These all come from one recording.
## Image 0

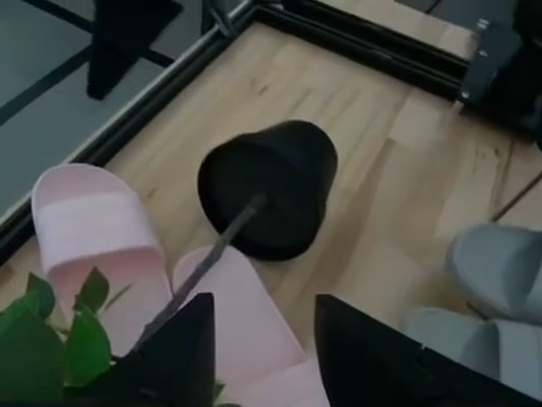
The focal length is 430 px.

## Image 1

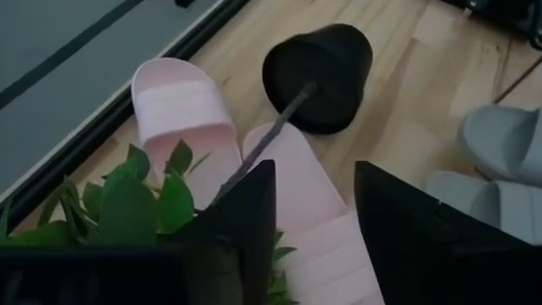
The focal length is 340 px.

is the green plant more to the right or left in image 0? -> left
